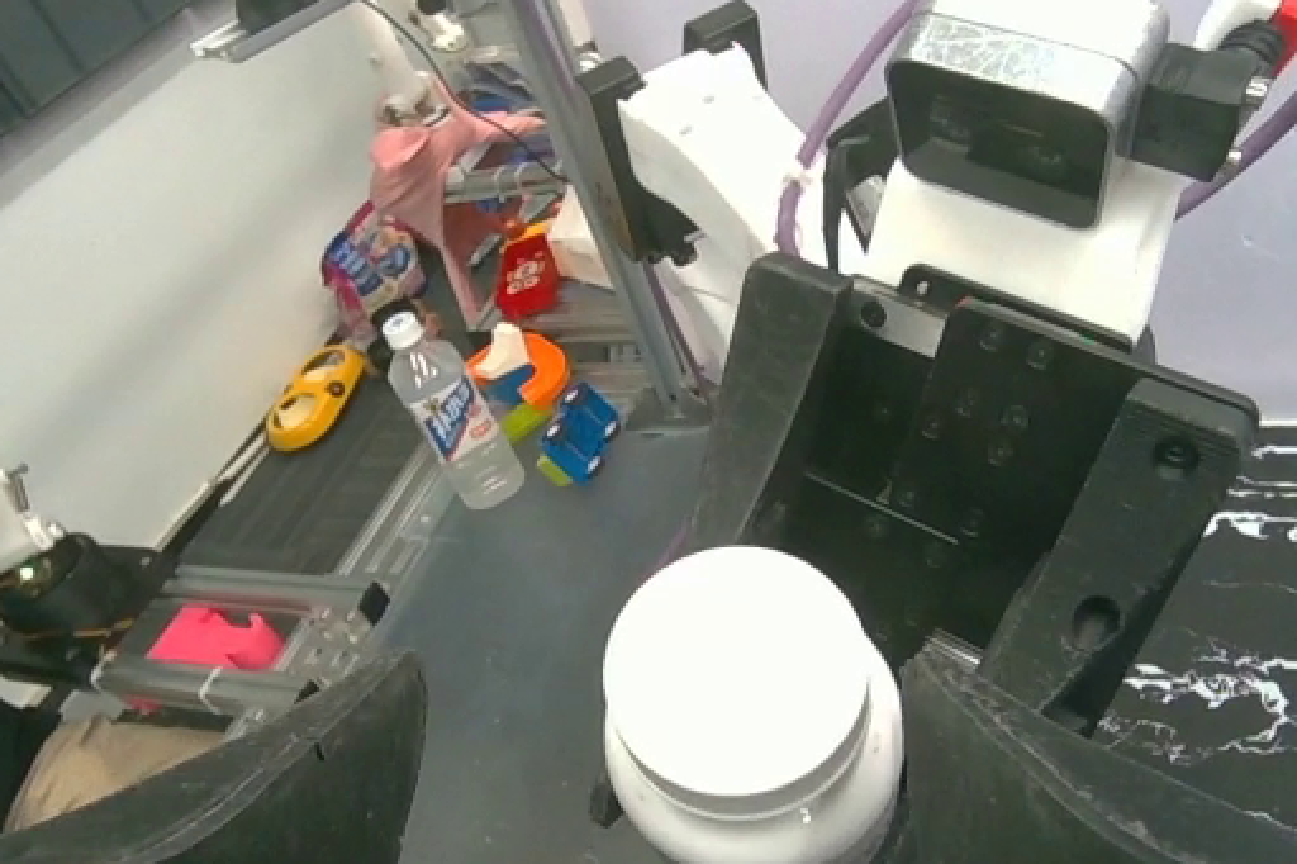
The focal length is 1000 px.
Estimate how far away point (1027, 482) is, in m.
0.21
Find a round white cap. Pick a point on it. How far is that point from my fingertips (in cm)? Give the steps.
Where the fingertips would meet: pixel (660, 669), depth ~ 14.9 cm
Round white cap: pixel (733, 667), depth ~ 14.6 cm
Ahead = object depth - fingertip depth = 14.6 - 14.9 = -0.3 cm
Right of the fingertips ~ 1.1 cm
Down from the fingertips ~ -0.1 cm
Straight-line distance = sqrt(ahead**2 + right**2 + down**2) = sqrt((-0.3)**2 + 1.1**2 + (-0.1)**2) = 1.1 cm
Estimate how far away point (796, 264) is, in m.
0.21
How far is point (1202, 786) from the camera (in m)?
0.57
